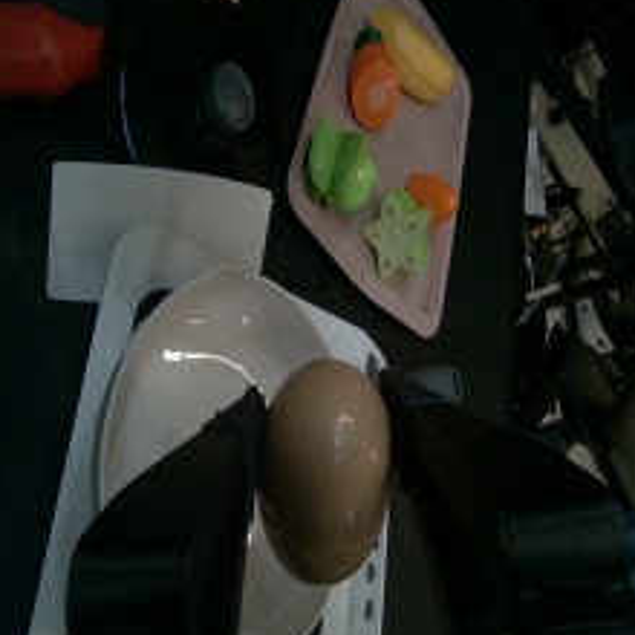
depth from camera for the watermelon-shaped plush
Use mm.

The camera can't see the watermelon-shaped plush from here.

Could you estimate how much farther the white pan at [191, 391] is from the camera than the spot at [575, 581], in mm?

~127 millimeters

